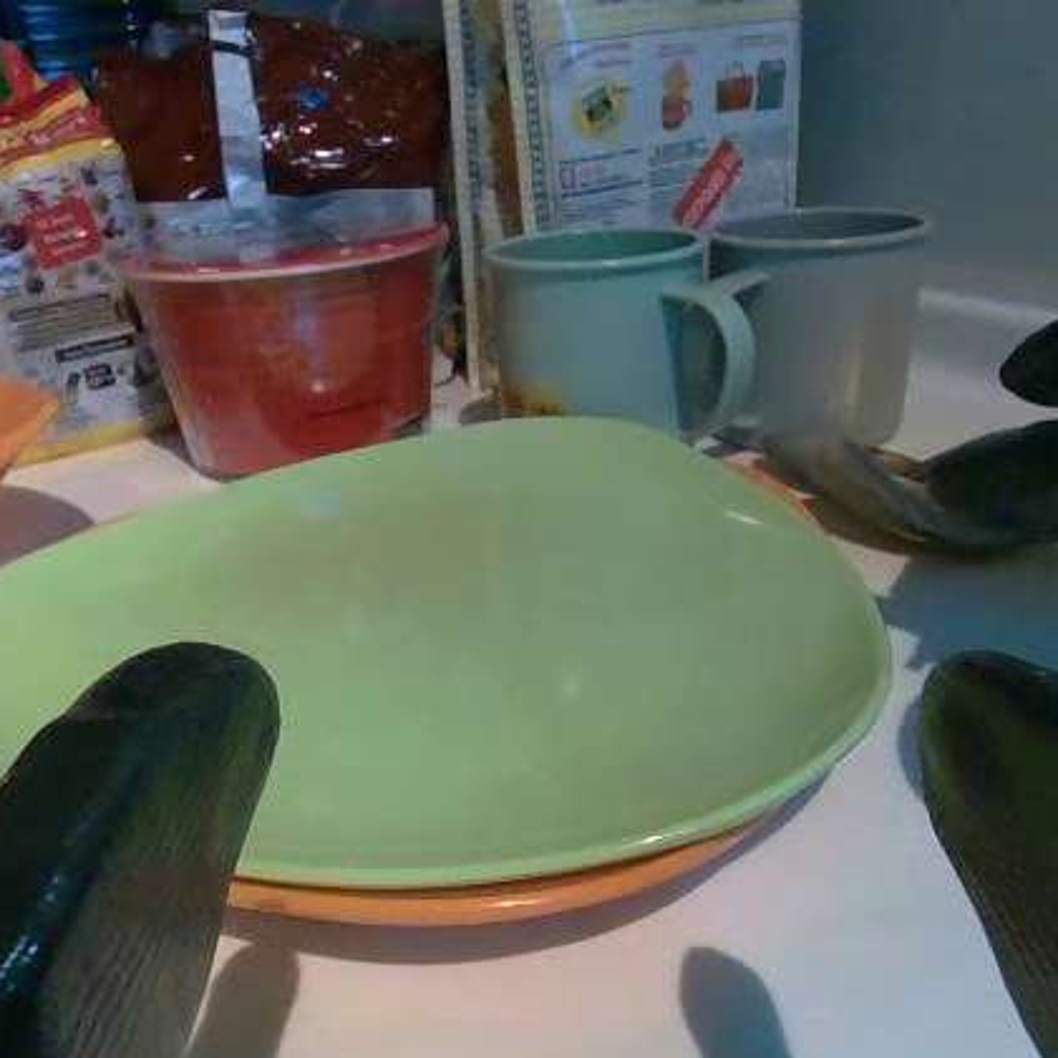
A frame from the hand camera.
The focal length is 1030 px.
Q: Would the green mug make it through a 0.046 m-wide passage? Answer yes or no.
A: no
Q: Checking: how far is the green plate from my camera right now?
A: ~0.264 m
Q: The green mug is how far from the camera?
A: ~0.369 m
